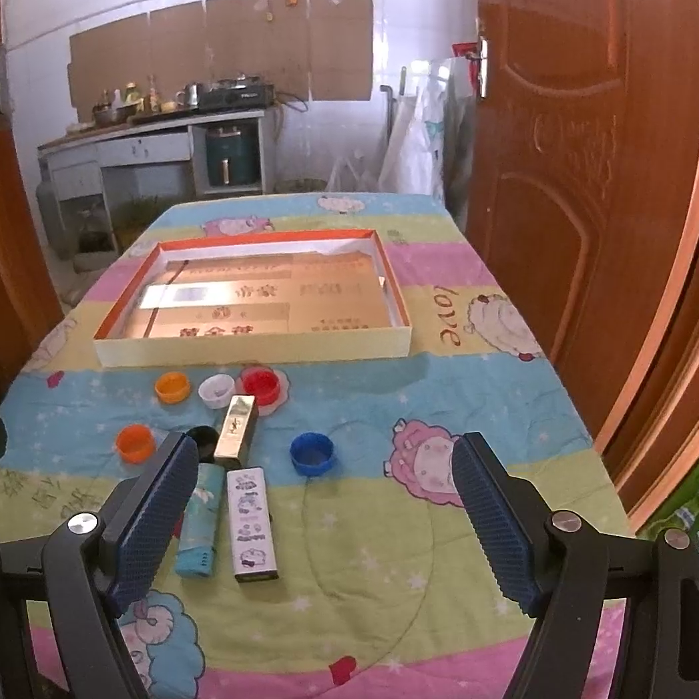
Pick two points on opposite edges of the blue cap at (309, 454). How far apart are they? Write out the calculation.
Real span ~ 3.1 cm
Edge pixels: (291, 459), (334, 449)
Span in pixels = sqrt((334 - 291)**2 + (459 - 449)**2) = 44 px
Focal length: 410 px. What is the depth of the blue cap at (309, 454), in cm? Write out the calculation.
Depth = focal length * real span / span in pixels = 410 * 3.1 / 44 = 28.9 cm
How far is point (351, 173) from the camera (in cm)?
145.6
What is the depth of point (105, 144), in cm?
161.2
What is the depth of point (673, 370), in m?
0.456
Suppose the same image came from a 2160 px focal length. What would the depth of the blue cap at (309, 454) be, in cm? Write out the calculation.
Depth = focal length * real span / span in pixels = 2160 * 3.1 / 44 = 152.2 cm
